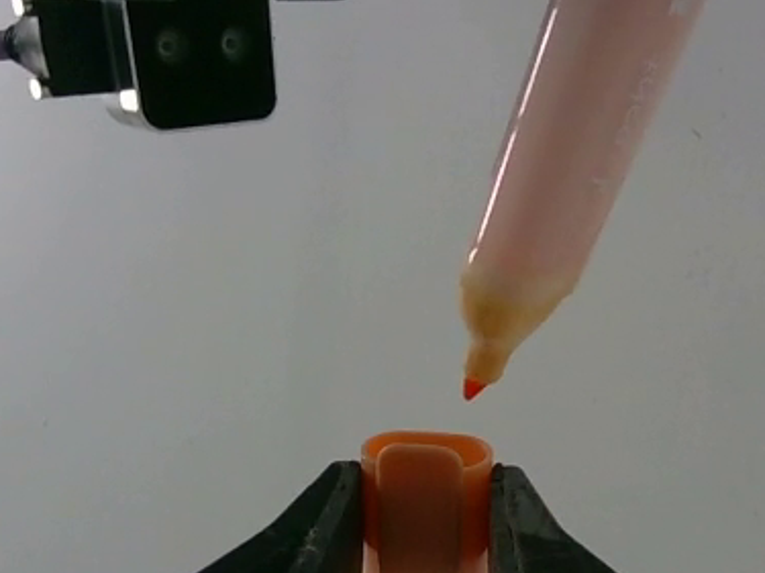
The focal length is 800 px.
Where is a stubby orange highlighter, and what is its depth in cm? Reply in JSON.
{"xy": [625, 5], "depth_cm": 9.5}
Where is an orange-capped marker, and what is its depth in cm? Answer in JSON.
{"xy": [425, 478], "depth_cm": 13.1}
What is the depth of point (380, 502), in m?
0.131
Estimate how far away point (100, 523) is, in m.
0.762
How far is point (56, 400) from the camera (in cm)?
79.4
